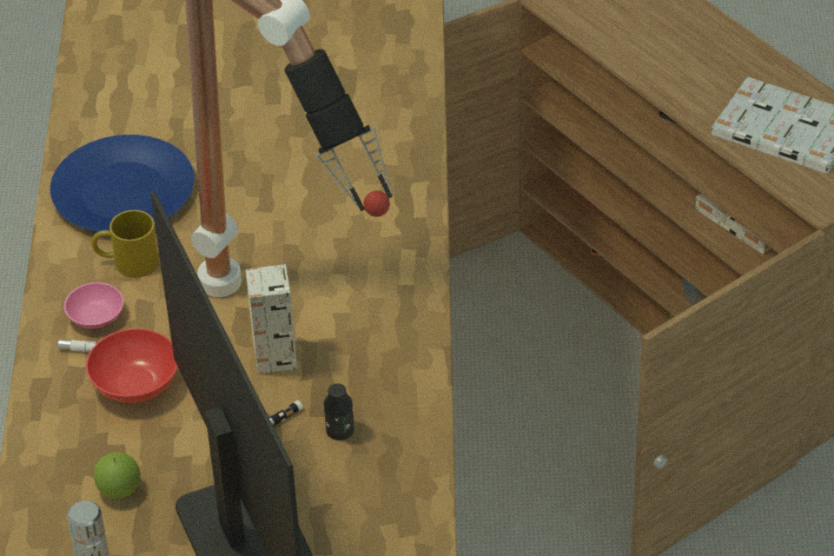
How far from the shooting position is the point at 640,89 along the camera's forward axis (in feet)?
16.352

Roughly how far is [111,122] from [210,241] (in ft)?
1.766

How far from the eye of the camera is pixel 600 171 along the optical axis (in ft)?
17.701

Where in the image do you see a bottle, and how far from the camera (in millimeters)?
(339,413), 4133 millimeters

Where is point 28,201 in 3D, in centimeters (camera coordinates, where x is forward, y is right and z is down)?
(577.6, -89.1, -17.4)

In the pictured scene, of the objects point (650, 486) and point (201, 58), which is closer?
point (201, 58)

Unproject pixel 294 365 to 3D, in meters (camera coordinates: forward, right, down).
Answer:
(4.291, -0.208, 0.149)

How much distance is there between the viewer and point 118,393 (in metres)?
4.262

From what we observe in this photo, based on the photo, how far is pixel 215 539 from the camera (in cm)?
402.8

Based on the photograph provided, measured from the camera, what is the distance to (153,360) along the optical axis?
4307 mm

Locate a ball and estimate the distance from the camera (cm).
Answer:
(376, 203), 403.8 cm

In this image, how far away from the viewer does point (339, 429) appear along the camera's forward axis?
163.85 inches

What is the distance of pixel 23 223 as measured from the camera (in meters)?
5.725

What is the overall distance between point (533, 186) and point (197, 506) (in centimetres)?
170.5

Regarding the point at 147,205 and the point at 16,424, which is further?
the point at 147,205

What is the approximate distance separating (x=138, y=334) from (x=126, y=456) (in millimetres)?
294

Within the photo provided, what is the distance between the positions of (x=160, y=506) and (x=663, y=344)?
3.298 feet

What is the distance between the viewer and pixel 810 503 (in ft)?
16.671

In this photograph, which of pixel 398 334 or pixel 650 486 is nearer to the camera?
pixel 398 334
